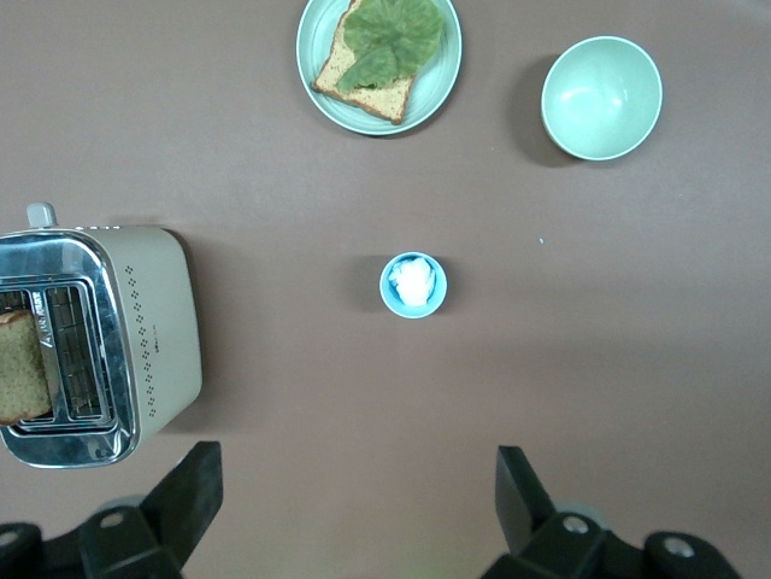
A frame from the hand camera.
Would pushing the toaster toward the paler cup send it rightward in this image? yes
For an observer opposite the camera and looking at it, does the toaster appear to the left of the paler cup? no
